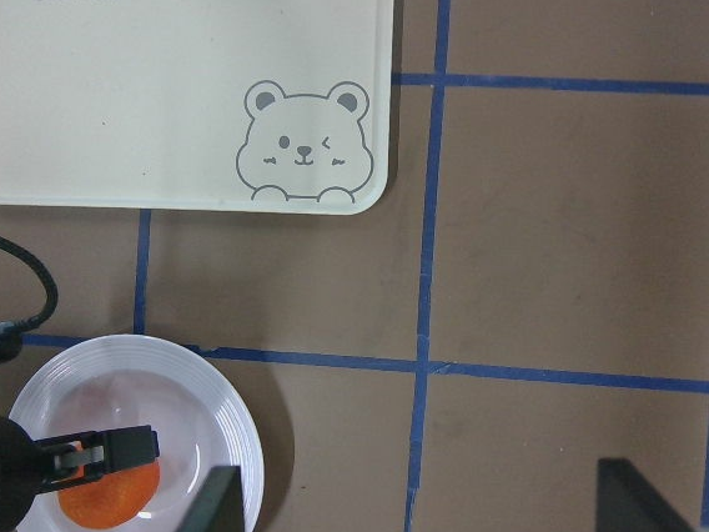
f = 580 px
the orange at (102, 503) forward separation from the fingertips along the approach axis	259 mm
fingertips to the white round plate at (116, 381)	396 mm
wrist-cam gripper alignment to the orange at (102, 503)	215 mm left; 144 mm down
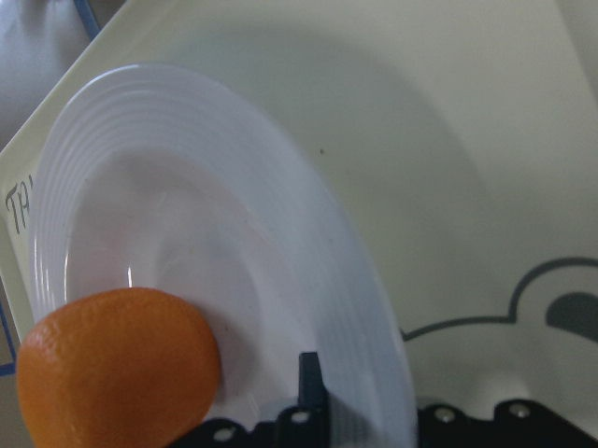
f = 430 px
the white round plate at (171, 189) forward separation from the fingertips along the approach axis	19 mm
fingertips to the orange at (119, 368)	77 mm
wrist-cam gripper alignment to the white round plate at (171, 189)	64 mm left; 71 mm up
